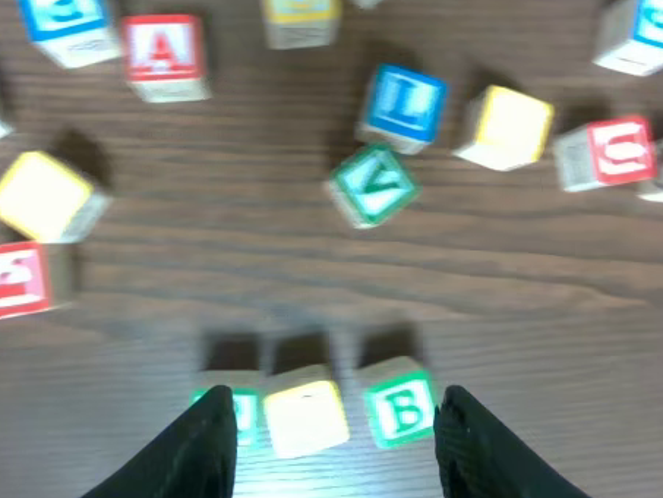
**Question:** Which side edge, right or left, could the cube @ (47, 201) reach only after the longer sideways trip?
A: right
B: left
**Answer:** A: right

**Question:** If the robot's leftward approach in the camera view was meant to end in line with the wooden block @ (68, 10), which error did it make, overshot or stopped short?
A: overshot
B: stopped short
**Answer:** B: stopped short

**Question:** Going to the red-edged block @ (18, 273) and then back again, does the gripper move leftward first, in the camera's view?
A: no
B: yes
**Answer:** B: yes

